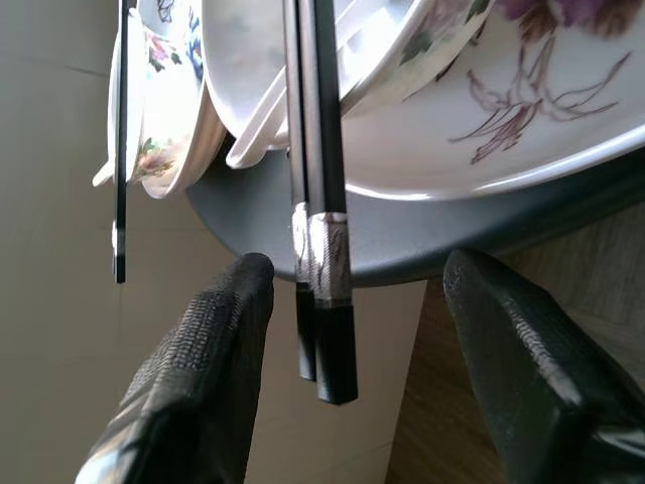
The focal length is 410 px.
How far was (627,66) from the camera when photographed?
3.74 inches

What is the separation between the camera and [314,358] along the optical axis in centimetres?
8.8

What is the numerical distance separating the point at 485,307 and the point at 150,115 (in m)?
0.270

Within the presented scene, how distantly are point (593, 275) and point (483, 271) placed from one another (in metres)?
0.710

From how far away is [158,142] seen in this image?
0.940 feet

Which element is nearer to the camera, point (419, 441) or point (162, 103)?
point (162, 103)

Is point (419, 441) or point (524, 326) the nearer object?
point (524, 326)

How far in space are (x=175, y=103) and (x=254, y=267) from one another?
0.232 m

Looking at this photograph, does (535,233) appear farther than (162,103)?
No

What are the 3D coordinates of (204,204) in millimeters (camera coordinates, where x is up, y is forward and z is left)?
(26, 331, 97)

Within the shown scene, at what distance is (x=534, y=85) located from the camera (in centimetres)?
11.3

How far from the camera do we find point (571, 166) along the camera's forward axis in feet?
0.274

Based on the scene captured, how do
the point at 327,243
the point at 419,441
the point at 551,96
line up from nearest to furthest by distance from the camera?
the point at 327,243 < the point at 551,96 < the point at 419,441

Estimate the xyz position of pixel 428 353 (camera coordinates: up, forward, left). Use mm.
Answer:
(-261, 913, -235)

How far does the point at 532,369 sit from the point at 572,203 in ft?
0.212

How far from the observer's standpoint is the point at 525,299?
7.1 centimetres

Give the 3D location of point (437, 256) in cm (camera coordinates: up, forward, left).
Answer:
(-0.7, 14.1, -3.9)

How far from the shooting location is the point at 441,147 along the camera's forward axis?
0.124 m

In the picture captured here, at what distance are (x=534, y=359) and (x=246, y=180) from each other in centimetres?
22.6

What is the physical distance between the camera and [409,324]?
92.8 centimetres

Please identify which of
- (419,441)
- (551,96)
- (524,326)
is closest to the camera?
(524,326)

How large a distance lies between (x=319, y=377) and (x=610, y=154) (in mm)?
73

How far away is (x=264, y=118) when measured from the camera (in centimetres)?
12.7
